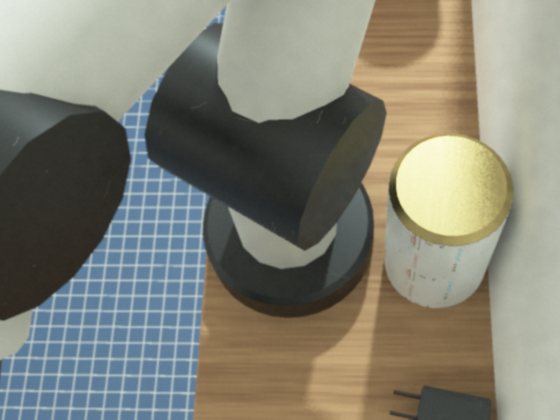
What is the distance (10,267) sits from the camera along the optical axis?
291mm

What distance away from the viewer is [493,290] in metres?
0.52

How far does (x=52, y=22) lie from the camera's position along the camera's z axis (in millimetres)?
280

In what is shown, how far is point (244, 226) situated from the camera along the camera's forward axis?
47.4 cm

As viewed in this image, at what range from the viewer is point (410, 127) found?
23.22 inches

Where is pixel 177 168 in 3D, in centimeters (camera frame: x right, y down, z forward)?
(-5.1, -2.1, 41.8)

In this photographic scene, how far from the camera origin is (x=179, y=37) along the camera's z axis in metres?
0.30

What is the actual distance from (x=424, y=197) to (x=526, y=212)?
53 mm

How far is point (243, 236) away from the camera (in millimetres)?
499

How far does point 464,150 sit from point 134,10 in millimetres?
221

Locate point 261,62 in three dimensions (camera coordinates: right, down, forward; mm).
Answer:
(-8, -65, 368)

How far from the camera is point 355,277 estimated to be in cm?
52.6

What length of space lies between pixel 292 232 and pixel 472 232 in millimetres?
98

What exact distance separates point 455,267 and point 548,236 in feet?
0.34

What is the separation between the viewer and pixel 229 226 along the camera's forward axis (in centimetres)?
53.5

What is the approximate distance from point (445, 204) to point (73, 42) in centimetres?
22.4

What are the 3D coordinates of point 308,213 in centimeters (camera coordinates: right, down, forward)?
(1.4, 0.2, 39.2)
